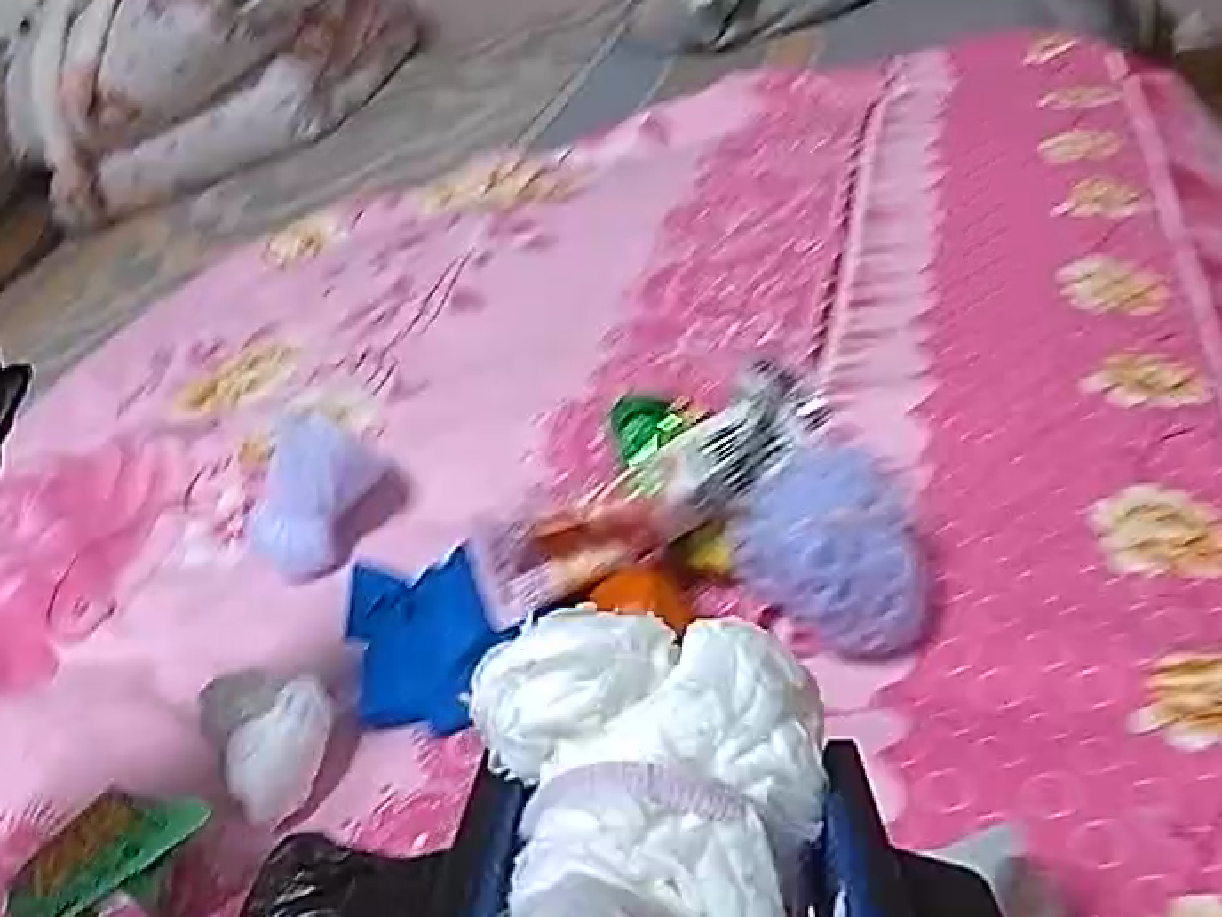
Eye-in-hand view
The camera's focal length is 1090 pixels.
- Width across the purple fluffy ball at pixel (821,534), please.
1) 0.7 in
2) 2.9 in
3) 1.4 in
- 2)
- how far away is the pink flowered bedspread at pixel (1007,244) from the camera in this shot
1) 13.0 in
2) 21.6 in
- 2)
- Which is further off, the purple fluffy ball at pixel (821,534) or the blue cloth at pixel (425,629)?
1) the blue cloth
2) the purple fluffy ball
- 1)
